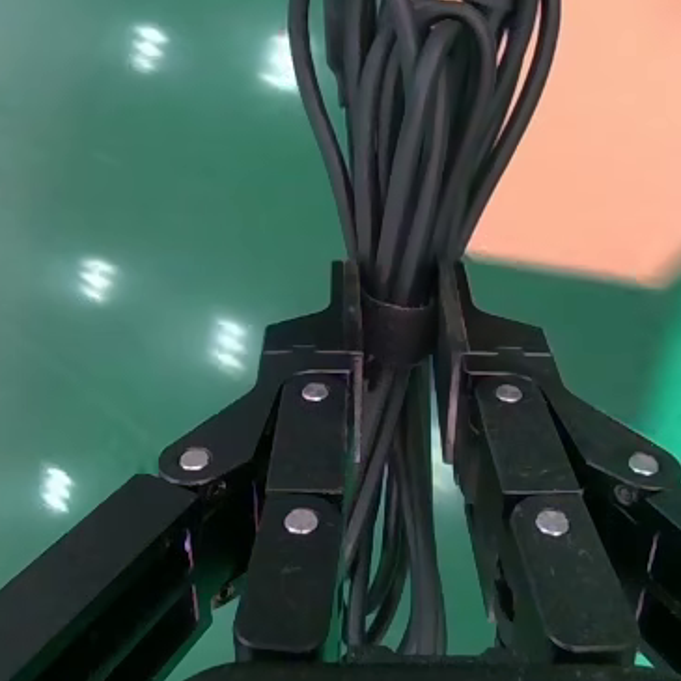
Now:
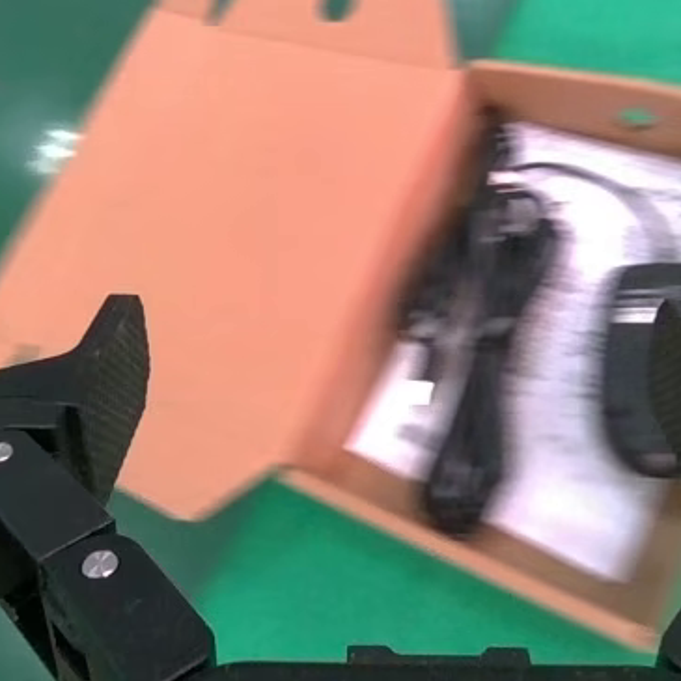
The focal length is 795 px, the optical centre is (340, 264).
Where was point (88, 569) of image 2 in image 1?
on the gripper
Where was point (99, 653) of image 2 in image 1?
on the gripper
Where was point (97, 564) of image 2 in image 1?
on the gripper
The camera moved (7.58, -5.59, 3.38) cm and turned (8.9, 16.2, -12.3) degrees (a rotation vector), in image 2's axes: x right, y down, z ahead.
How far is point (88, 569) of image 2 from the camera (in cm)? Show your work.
Match in image 1: it moves with the camera, so can't triangulate
Depth by eye ≈ 8.5 cm
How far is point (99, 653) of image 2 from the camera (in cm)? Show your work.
Match in image 1: it moves with the camera, so can't triangulate
Depth by eye ≈ 7.7 cm
